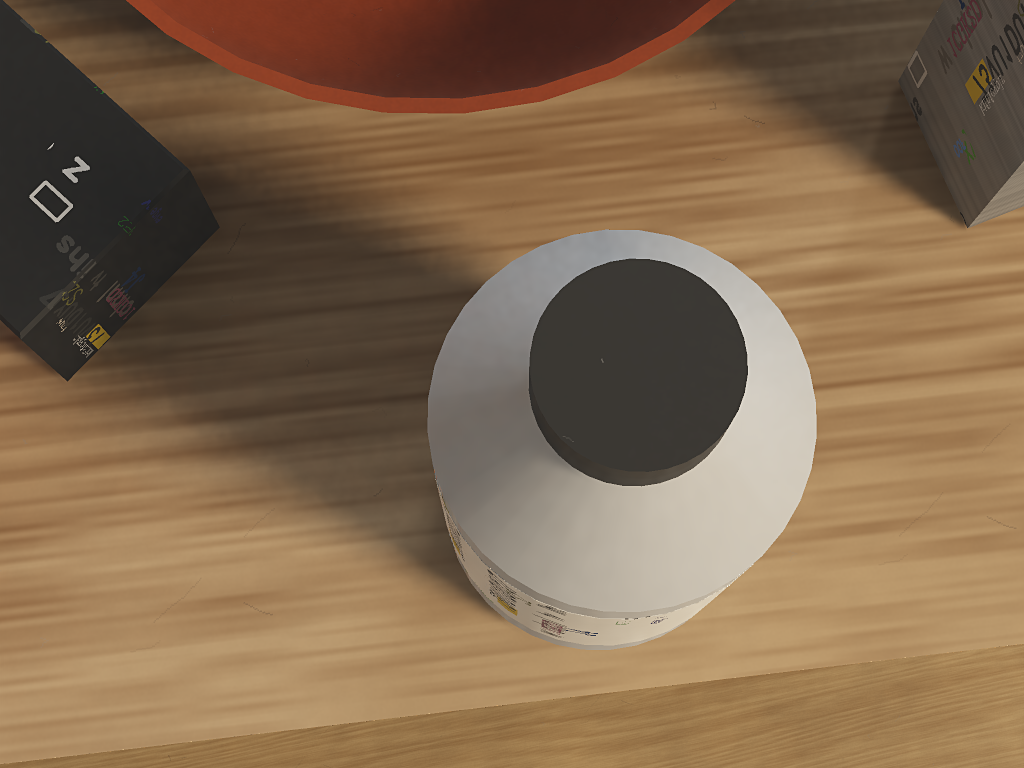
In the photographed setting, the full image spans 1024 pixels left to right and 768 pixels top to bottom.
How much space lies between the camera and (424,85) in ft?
1.217

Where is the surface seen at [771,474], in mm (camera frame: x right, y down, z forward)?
(39, 14, 287)

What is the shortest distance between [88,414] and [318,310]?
0.051 metres

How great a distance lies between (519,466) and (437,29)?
5.68 inches

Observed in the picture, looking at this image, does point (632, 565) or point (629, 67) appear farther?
point (629, 67)

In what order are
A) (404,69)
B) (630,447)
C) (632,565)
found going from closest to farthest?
(630,447) < (632,565) < (404,69)

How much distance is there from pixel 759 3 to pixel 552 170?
0.058 meters

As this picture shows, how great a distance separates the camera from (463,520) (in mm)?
293

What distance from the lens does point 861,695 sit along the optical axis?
1.102m

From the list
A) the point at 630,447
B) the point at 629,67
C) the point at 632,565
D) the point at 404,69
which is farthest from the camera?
the point at 404,69

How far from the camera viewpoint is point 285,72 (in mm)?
357

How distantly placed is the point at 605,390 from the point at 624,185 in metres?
0.146

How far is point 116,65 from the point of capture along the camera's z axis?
0.403 meters

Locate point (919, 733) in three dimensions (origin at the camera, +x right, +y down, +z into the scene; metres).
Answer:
(0.236, 0.203, 1.098)

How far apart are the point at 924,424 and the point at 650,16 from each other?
0.328ft

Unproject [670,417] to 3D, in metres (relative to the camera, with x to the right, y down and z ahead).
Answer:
(0.022, 0.005, 0.258)

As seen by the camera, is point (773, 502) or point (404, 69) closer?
point (773, 502)

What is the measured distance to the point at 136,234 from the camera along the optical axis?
36.0 centimetres

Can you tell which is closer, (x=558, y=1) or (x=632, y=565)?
(x=632, y=565)

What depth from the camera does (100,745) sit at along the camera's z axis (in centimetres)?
37.4

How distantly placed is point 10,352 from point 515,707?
744 mm

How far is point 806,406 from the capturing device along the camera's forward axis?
29.5 centimetres

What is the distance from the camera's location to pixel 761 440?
0.283 meters
